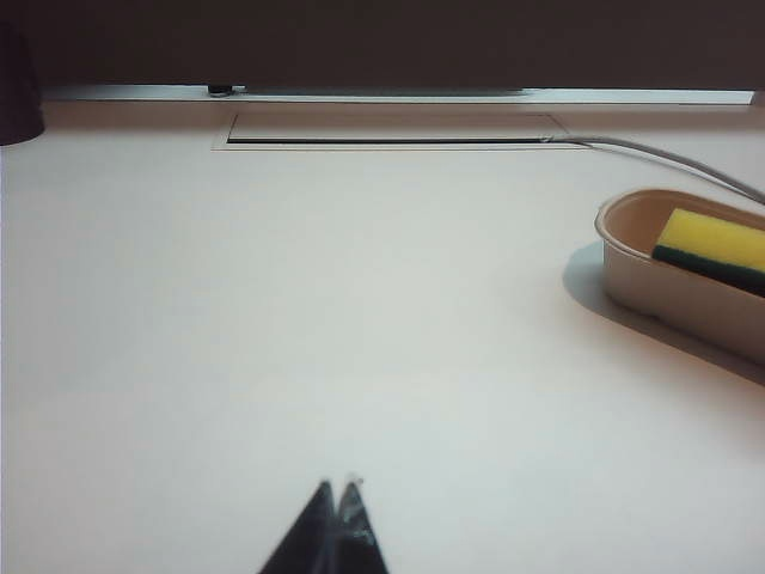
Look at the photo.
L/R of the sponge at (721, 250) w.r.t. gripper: Right
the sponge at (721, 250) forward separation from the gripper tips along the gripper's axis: 20.9cm
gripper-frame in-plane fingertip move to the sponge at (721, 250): 18.7cm to the right and 4.7cm down
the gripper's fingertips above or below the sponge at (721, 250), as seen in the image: Below
